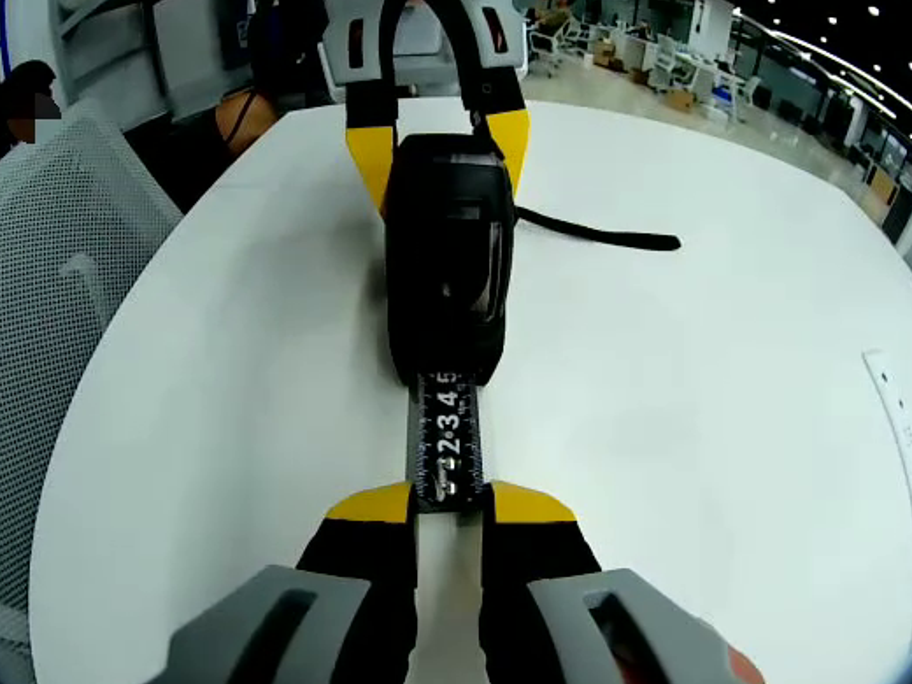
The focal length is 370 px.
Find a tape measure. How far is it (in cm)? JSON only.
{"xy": [449, 451], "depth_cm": 12.2}
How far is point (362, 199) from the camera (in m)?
0.263
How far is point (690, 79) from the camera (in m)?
3.068
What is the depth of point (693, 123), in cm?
285.6
